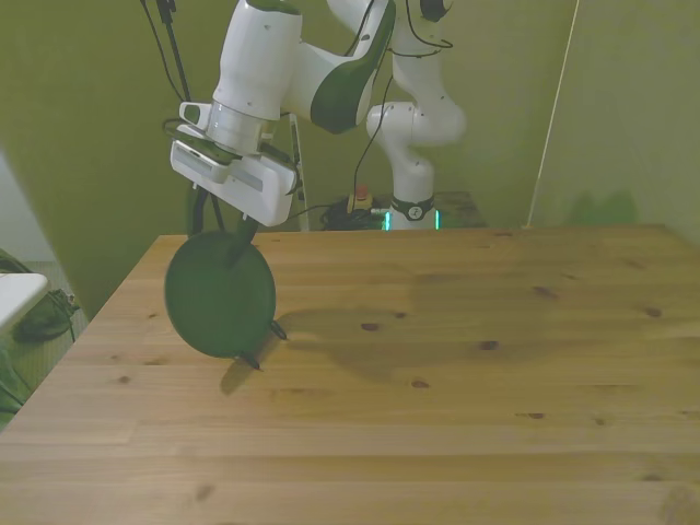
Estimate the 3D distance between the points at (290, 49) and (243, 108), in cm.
8.9
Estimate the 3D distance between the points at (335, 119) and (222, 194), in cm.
18.3
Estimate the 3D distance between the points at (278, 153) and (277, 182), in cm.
3.8
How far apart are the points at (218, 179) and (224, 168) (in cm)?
2.0
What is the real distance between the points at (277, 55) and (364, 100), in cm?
13.3
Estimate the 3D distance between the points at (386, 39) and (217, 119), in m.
0.285
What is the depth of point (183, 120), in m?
0.576
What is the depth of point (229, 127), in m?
0.521
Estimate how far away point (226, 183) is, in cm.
57.2
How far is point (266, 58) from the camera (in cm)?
49.0
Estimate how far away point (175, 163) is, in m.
0.610
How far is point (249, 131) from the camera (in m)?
0.527
